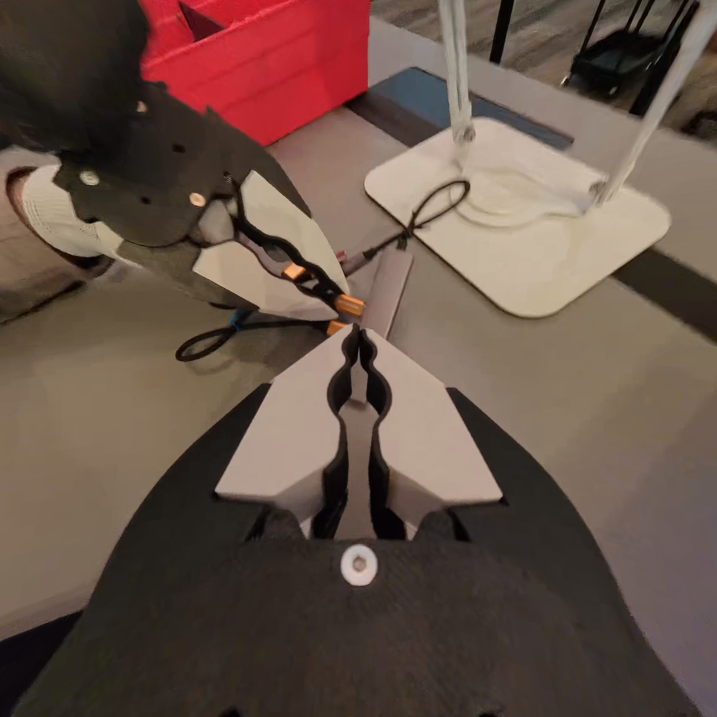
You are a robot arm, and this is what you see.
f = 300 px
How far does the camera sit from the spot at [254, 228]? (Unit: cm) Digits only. 17.2
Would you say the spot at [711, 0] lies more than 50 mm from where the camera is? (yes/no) Yes
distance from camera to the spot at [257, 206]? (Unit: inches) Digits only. 6.7
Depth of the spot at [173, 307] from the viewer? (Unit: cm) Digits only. 26.9
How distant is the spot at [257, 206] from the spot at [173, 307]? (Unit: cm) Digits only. 15.2
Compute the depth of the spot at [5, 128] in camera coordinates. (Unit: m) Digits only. 0.103
